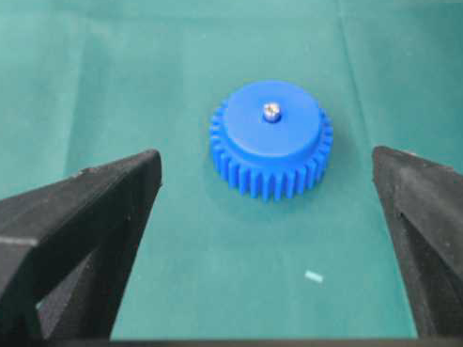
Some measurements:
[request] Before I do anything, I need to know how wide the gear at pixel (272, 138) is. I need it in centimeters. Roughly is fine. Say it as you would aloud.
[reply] nine centimetres
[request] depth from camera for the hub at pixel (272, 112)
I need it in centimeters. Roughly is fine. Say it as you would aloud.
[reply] forty-three centimetres
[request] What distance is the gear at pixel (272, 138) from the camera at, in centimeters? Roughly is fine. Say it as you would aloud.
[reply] forty-two centimetres
